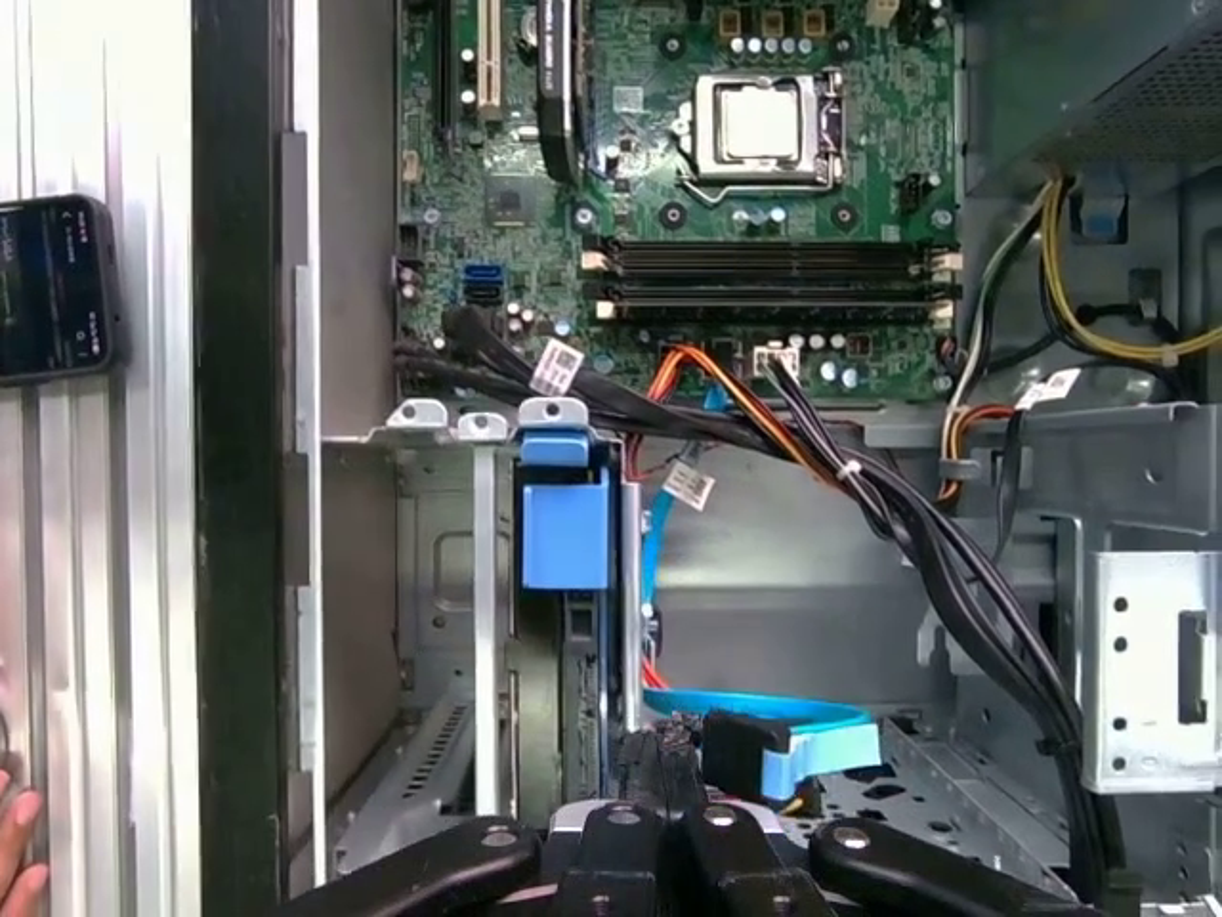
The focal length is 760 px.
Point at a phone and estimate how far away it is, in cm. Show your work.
Location: (56, 287)
Edges: (62, 195), (62, 375)
Size in the image = 375 − 195 = 180 px
Physical size ≈ 7.9 cm
Depth = focal length × physical size ÷ size in the image = 760 × 7.9 ÷ 180 = 33.4 cm
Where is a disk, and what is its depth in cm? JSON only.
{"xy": [568, 518], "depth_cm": 19.0}
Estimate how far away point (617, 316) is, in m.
0.316
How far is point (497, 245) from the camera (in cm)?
32.8
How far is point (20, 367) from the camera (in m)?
0.331
